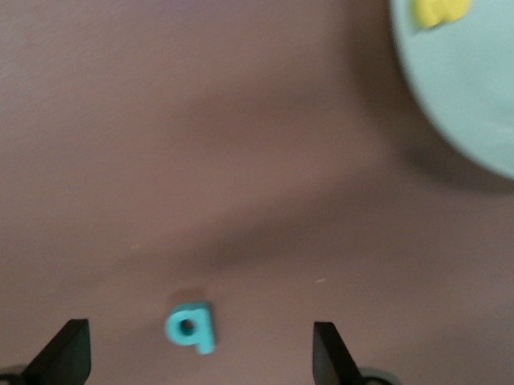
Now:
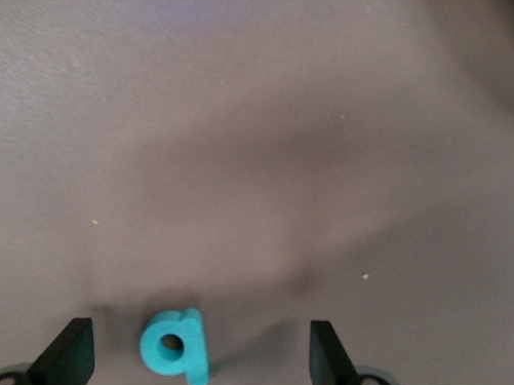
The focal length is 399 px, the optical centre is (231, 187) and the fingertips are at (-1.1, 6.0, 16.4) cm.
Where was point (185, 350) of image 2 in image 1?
[196, 329]
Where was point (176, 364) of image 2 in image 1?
[190, 338]
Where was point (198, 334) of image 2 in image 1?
[207, 318]
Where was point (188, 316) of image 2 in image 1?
[200, 307]
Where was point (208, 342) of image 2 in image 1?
[213, 322]
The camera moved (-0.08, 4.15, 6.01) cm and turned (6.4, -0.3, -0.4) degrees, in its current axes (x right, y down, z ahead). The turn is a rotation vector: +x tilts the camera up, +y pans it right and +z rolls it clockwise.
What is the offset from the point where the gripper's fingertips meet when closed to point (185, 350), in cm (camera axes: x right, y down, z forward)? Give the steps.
Match in image 1: (196, 329)
Lens distortion: small
Without the rotation = (196, 329) rotated by (-6.4, 0.3, 0.4) degrees = (195, 381)
Disparity in y = 381 - 350 = 31 px
Pixels from centre = 381 - 187 = 194 px
Depth = (focal length · move down - pixels from centre · move ahead) / disparity = (399 · 4.15 - 194 · 6.01) / 31 = (1655.85 - 1165.94) / 31 = 489.91 / 31 = 15.8 cm
Right of the camera = (x - centre x) · depth / focal length = (185 - 231) · 15.8 / 399 = -1.8 cm
Down from the camera = (y - centre y) · depth / focal length = (350 - 187) · 15.8 / 399 = 6.5 cm
Offset = (right, down, depth) - fingertips = (-1.8, 6.5, 15.8) - (-1.1, 6.0, 16.4) = (-0.7, 0.5, -0.6) cm
Between the fingers? yes
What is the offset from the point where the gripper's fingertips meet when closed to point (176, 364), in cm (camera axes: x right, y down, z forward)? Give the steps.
Match in image 1: (190, 338)
Lens distortion: small
Without the rotation = (190, 338) rotated by (-6.4, 0.3, 0.4) degrees = (189, 391)
Disparity in y = 391 - 364 = 27 px
Pixels from centre = 391 - 187 = 204 px
Depth = (focal length · move down - pixels from centre · move ahead) / disparity = (399 · 4.15 - 204 · 6.01) / 27 = (1655.85 - 1226.04) / 27 = 429.81 / 27 = 15.9 cm
Right of the camera = (x - centre x) · depth / focal length = (176 - 231) · 15.9 / 399 = -2.2 cm
Down from the camera = (y - centre y) · depth / focal length = (364 - 187) · 15.9 / 399 = 7.1 cm
Offset = (right, down, depth) - fingertips = (-2.2, 7.1, 15.9) - (-1.1, 6.0, 16.4) = (-1.1, 1.1, -0.5) cm
Between the fingers? maybe
